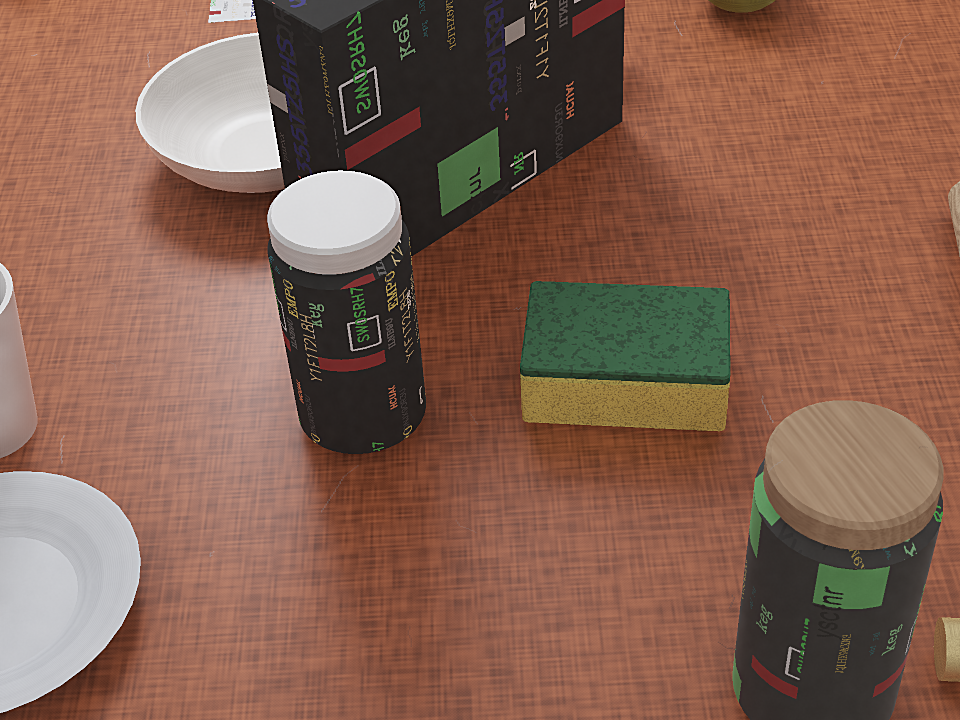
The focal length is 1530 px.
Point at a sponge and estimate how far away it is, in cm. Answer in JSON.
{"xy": [626, 355], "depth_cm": 74.7}
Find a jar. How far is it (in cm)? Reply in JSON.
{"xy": [347, 310], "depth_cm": 68.8}
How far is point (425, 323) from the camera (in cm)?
82.9
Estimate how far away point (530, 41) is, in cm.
85.0
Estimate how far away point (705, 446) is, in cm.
75.5
